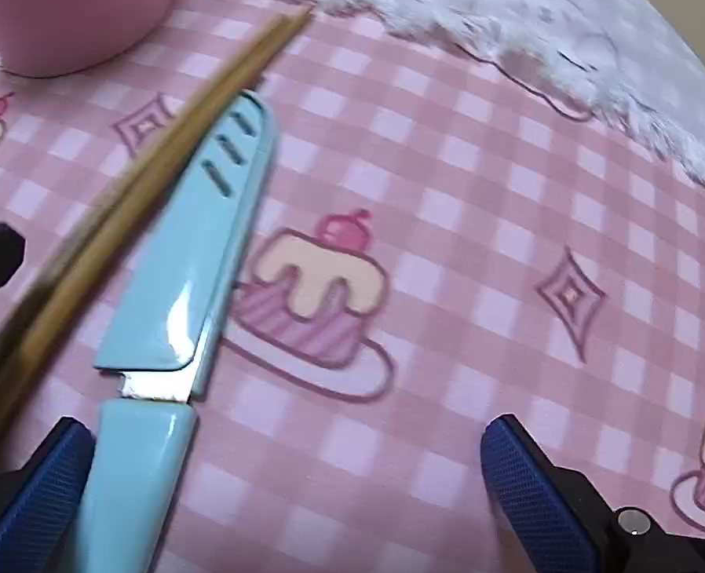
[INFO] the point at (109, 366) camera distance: 0.108m
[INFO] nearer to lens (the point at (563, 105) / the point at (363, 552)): the point at (363, 552)
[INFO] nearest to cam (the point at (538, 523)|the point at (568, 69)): the point at (538, 523)
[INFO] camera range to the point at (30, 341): 0.106m
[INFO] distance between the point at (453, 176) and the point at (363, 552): 0.111m
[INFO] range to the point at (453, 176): 0.149m
